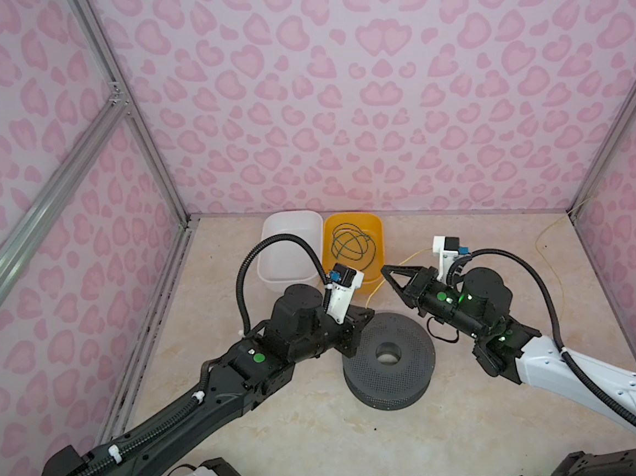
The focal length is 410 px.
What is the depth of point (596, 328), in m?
0.995
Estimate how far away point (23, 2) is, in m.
0.694
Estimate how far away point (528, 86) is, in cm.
96.8
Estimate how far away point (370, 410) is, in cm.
86.3
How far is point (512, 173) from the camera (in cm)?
116.3
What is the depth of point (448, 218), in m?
1.229
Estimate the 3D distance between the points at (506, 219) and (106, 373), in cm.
111.5
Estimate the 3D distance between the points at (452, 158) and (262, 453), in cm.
85.5
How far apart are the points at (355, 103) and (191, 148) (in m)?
0.453
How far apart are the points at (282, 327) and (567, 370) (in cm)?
38.2
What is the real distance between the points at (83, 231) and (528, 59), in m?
1.032
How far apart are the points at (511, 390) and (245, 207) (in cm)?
88.3
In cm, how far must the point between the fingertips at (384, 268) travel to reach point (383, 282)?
3.0
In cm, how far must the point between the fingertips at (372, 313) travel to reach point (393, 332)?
17.3
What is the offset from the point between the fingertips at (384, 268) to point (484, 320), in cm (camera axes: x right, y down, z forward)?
14.0, 7.1, -14.5
